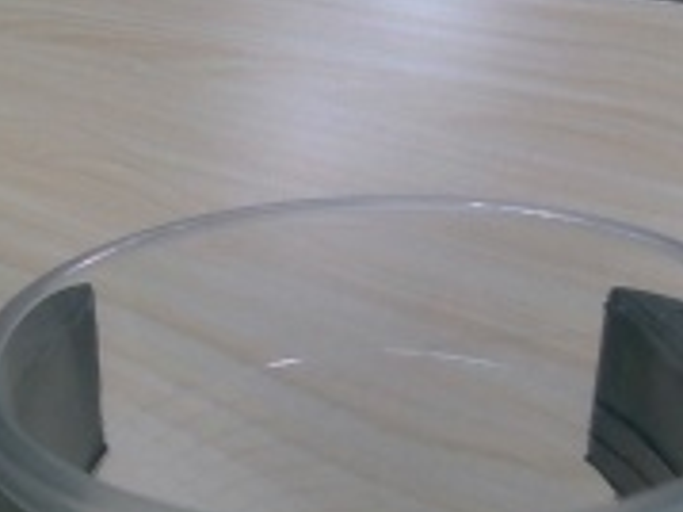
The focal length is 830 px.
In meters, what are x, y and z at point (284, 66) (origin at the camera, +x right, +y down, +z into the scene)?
(-0.022, -0.072, 0.320)

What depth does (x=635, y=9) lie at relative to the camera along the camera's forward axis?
339mm

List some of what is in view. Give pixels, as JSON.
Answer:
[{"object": "clear cup", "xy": [387, 468]}]

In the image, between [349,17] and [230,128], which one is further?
[349,17]

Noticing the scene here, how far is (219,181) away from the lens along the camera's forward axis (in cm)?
26.9

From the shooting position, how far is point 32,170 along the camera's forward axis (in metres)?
0.279

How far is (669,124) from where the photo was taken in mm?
280

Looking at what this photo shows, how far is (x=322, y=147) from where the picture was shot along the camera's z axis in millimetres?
280

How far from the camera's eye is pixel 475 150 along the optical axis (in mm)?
273

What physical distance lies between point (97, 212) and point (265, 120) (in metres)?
0.070

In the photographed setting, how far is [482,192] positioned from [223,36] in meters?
0.143

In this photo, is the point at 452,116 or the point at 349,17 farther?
the point at 349,17

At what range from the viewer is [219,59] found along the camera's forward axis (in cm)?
32.8

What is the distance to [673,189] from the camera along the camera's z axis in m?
0.254

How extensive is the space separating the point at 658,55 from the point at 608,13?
0.034 metres

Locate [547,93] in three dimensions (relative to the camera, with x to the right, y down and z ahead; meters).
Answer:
(0.071, -0.056, 0.296)

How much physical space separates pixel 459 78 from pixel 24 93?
165mm
